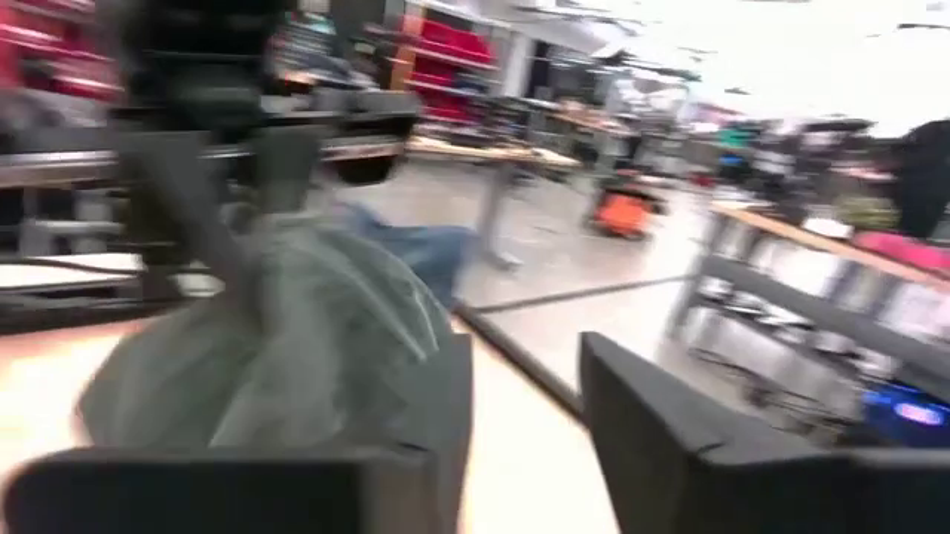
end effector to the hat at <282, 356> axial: 48 millimeters
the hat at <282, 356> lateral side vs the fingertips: left
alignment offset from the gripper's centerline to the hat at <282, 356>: left 77 millimeters; down 30 millimeters
